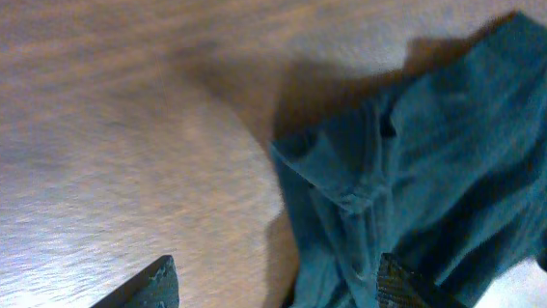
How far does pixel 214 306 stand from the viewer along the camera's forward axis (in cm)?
15.6

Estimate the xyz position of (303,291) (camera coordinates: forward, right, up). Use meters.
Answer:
(0.159, 0.015, -0.070)

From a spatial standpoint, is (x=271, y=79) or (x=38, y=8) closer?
(x=38, y=8)

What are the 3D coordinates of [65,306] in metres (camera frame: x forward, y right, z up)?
(0.131, -0.087, -0.064)

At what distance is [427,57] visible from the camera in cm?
14.9

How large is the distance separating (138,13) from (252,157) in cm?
6.8

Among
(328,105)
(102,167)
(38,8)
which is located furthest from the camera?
(328,105)

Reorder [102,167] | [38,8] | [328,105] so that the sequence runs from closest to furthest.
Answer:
[38,8], [102,167], [328,105]

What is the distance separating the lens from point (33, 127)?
0.350ft

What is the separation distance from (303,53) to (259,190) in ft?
0.20

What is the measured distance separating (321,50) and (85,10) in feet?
0.28

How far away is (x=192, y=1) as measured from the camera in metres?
0.11

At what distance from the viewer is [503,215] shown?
0.17 meters

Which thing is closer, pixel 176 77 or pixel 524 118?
pixel 176 77

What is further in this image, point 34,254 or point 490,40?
point 490,40

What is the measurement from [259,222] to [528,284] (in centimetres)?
25.8

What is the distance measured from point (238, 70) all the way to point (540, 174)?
0.17 metres

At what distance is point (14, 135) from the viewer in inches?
4.16

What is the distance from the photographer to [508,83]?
14.8cm

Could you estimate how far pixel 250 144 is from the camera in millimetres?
134

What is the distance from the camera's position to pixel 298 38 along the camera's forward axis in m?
0.13

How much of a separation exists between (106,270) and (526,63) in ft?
0.71

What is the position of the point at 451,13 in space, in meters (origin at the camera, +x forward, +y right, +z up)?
(0.145, 0.084, 0.066)
